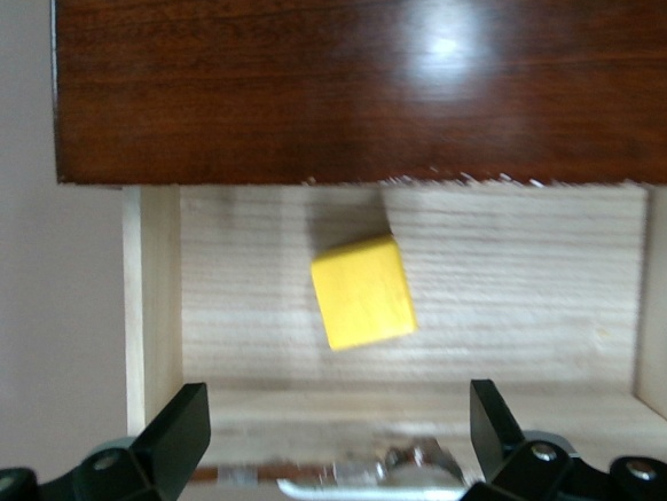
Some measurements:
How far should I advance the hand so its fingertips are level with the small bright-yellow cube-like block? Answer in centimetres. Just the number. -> 8
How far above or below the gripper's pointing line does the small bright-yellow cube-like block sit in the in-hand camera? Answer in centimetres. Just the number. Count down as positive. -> -2
